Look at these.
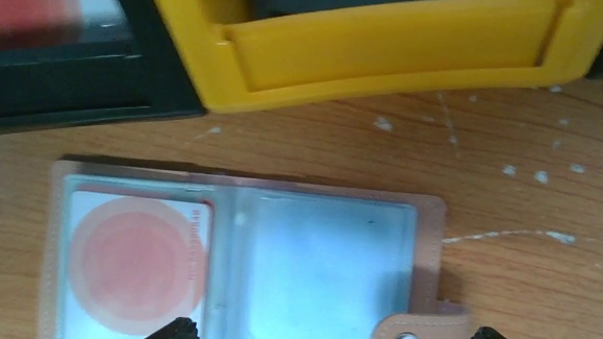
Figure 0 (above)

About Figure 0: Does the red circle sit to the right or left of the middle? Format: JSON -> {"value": "left"}
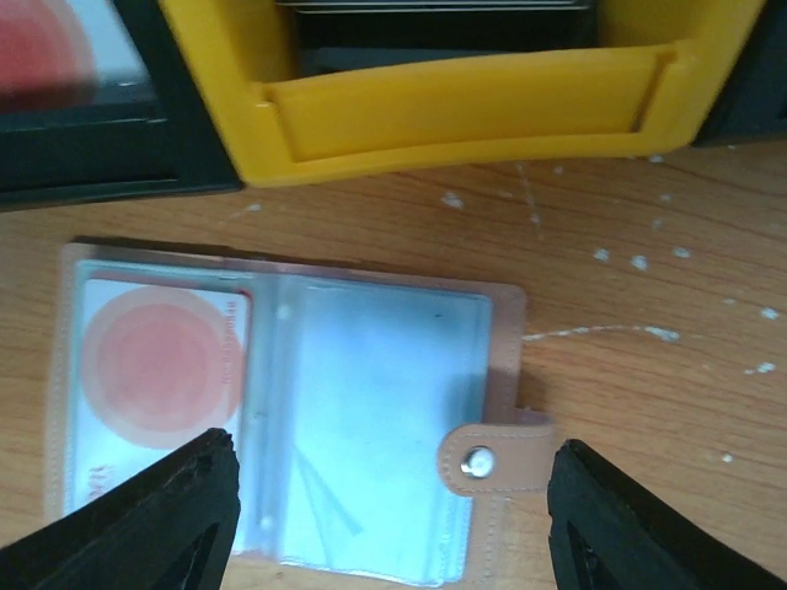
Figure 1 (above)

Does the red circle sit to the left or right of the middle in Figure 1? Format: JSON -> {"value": "left"}
